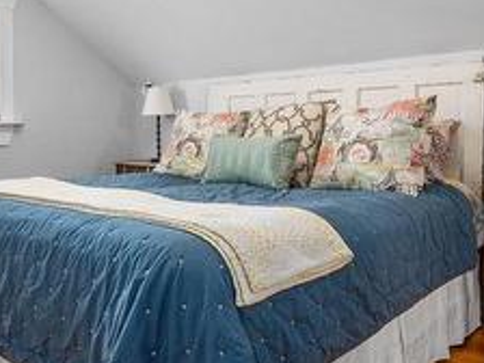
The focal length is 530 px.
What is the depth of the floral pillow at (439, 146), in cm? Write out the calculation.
Endpoints: (444, 119), (440, 179)
Real span ≈ 28.3 cm
Span in pixels = √((444 − 440)² + (179 − 119)²) = 60 px
Depth = focal length × real span ÷ span in pixels = 530 × 28.3 ÷ 60 = 250.0 cm
